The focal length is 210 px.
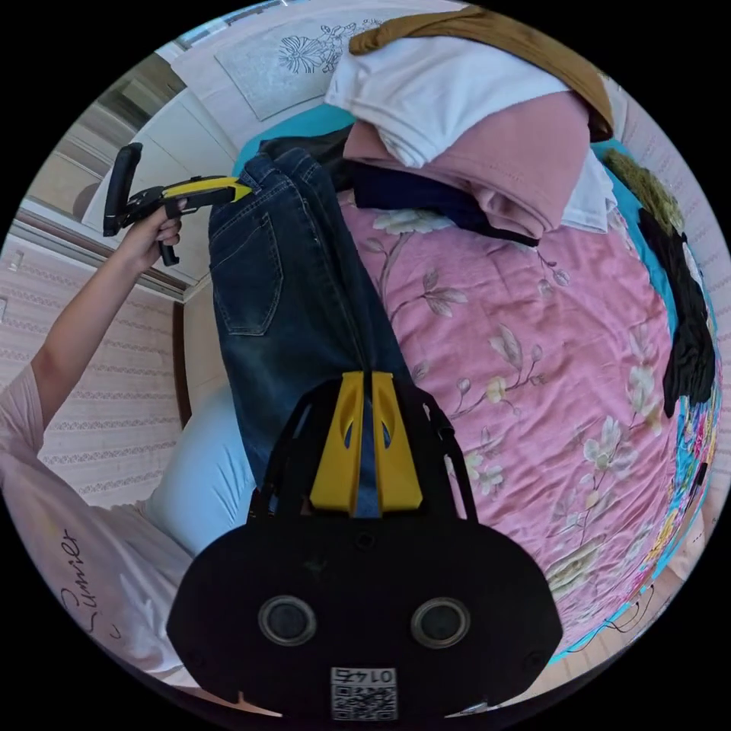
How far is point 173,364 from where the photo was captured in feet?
3.634

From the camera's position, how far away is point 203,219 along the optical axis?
0.769 m

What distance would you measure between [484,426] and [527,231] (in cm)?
22.6

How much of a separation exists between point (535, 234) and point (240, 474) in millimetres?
556

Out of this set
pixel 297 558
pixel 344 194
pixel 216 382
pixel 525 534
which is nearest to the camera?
pixel 297 558

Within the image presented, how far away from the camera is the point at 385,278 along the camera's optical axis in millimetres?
268

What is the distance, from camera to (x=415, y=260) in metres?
0.264

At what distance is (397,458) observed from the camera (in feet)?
0.239

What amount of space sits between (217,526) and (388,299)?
0.516m

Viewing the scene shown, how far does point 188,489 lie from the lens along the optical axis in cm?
27.4

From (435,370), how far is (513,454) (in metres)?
0.156

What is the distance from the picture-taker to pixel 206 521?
0.921 ft

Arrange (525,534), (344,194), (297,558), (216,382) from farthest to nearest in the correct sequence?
(216,382)
(344,194)
(525,534)
(297,558)

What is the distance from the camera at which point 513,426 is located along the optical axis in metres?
0.226

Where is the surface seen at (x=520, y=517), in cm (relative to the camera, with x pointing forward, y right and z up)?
(21.6, 22.7, -21.2)

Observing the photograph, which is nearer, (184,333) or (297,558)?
(297,558)

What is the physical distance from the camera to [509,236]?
220 mm

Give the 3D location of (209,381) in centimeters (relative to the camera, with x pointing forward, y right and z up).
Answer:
(114.2, -98.9, -5.8)

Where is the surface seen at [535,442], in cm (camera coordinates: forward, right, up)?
(22.0, 22.8, -9.4)

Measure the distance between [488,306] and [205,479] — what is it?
1.758 ft

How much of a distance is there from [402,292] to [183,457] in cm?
48.8

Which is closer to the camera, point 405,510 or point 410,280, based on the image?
point 405,510
